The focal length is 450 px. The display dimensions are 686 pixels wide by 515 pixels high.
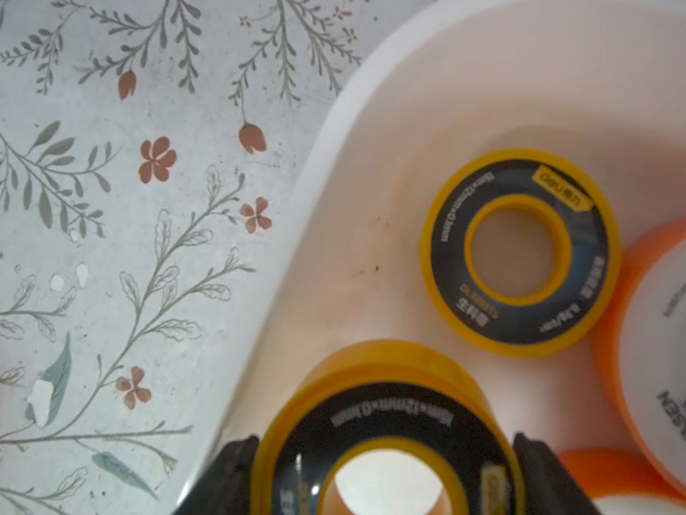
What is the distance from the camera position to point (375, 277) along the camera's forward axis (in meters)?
0.148

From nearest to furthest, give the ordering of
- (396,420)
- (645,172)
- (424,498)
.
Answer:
(396,420), (645,172), (424,498)

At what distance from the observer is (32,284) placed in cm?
19.5

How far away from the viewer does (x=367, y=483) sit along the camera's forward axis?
15.6cm

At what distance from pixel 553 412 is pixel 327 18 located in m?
0.148

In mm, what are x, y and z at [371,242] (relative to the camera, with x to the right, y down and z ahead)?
(10, -5, 148)

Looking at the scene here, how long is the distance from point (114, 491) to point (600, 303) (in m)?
0.185

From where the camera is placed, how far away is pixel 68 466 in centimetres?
19.2

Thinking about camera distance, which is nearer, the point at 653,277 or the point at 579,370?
the point at 653,277

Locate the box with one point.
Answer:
(510, 4)

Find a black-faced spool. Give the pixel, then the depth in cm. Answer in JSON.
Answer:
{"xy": [385, 376], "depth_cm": 8.8}

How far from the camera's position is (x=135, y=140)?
182mm

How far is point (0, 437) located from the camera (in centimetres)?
20.0

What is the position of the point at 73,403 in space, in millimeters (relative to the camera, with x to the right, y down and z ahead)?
(-104, 52, 191)

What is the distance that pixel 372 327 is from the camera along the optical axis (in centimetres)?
15.3

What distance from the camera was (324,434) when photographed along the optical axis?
9.0cm

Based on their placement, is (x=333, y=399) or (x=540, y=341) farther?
(x=540, y=341)

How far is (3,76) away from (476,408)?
225mm

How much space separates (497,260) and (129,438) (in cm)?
15.2
